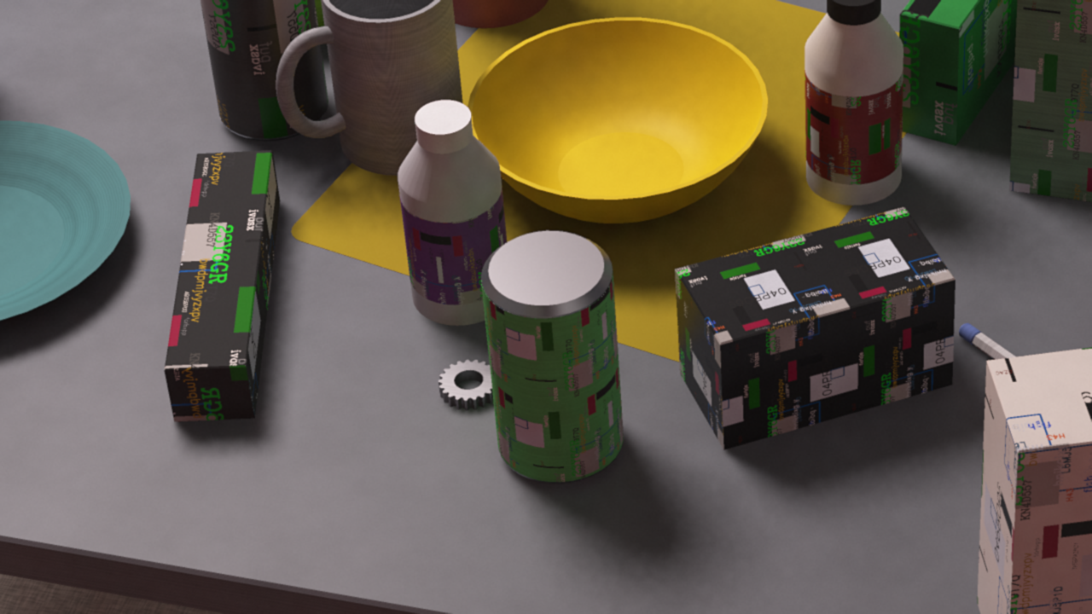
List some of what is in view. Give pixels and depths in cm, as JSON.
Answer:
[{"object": "gear", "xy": [462, 375], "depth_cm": 166.0}, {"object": "box", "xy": [815, 327], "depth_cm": 157.5}]

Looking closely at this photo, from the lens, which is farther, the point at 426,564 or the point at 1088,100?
the point at 1088,100

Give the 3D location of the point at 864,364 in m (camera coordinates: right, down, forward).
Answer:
(0.166, 0.030, 1.604)

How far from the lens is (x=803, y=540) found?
61.26 inches

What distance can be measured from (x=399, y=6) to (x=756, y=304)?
1.143ft

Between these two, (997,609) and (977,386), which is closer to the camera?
(997,609)

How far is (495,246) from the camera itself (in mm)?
1675

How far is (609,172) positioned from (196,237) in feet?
0.806

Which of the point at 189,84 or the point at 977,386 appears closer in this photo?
the point at 977,386

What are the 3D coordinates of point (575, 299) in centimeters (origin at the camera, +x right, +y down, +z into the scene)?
(1.5, -0.4, 152.1)

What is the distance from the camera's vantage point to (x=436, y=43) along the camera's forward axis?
1.756 m

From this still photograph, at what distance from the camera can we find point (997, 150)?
178.5 centimetres

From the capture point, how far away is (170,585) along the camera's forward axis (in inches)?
62.18

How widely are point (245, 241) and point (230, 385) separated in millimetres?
104

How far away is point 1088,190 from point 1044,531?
0.388m

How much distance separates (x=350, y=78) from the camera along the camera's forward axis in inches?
69.57

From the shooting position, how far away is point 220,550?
1577 mm

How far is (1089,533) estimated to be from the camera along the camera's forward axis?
1402 mm
